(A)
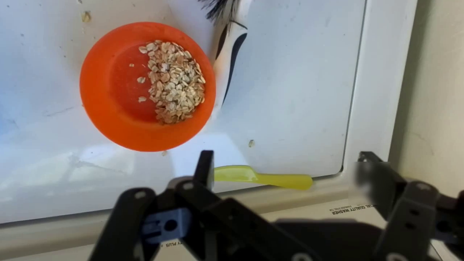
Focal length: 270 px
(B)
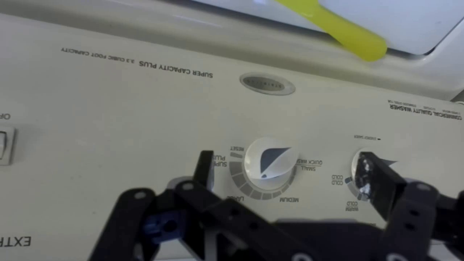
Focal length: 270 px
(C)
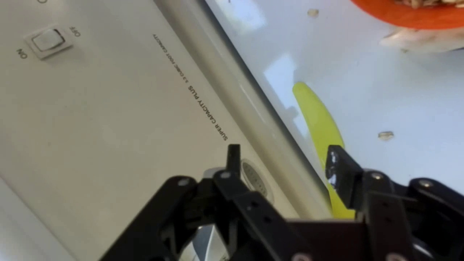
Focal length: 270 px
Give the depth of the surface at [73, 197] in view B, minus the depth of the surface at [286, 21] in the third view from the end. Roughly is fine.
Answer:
-16 centimetres
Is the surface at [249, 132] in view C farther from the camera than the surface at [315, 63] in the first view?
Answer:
nope
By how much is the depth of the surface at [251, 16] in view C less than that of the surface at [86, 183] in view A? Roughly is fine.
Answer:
9 centimetres
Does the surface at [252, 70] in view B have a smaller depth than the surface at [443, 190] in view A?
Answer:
yep
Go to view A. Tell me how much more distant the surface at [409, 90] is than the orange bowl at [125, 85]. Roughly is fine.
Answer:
18 centimetres
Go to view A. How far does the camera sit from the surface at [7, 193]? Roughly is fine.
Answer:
28 centimetres
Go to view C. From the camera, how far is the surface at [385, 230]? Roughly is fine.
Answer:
8 centimetres
